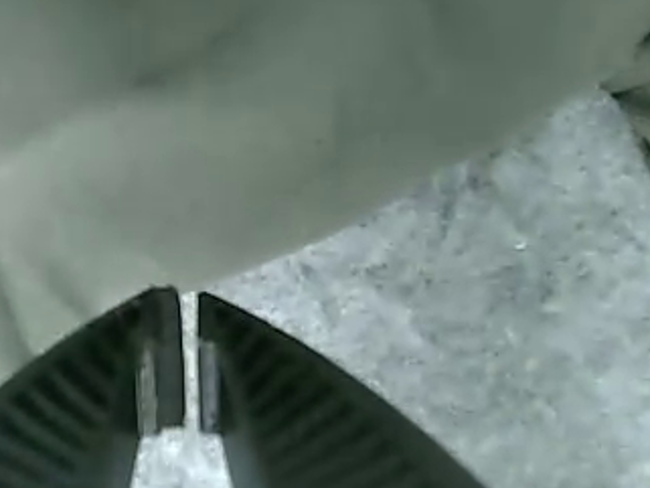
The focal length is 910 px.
Of the spot at (567,75) and the spot at (325,296), the camera is closer to the spot at (567,75).
The spot at (387,19) has a depth from the camera of 15.4 cm.
The spot at (318,302) is at a depth of 19.3 cm.
Straight-line distance, the spot at (489,29) to the spot at (634,282): 7.4 cm.
Between the spot at (634,282) and the spot at (11,227), the one that lies farther from the camera is the spot at (634,282).
The spot at (318,302) and the spot at (567,75) are 6.7 cm apart.
